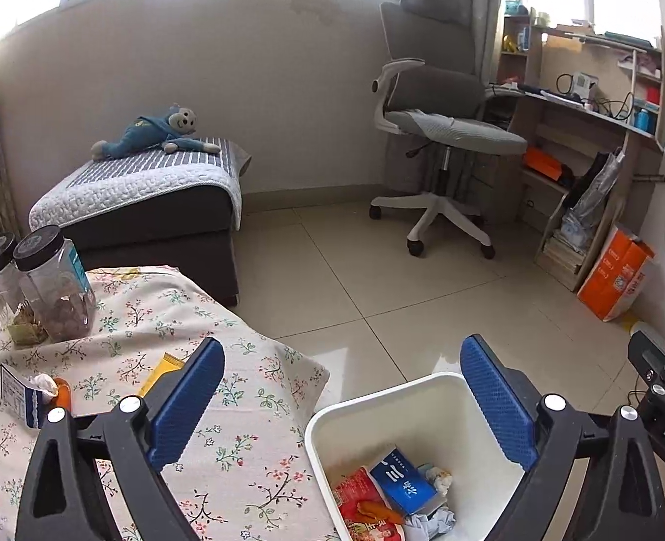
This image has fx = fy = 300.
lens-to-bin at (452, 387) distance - 35 cm
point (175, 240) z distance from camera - 63 cm
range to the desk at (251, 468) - 25 cm
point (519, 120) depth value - 110 cm
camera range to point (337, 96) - 115 cm
